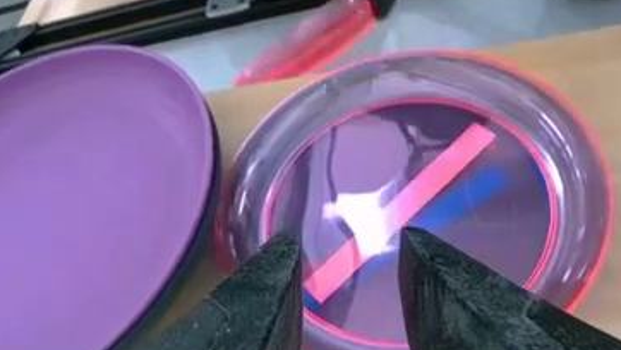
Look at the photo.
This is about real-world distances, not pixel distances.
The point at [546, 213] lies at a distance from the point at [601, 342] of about 16.5 cm.
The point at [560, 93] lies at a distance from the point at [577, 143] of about 4.0 cm.
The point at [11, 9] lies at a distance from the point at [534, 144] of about 296.4 cm.
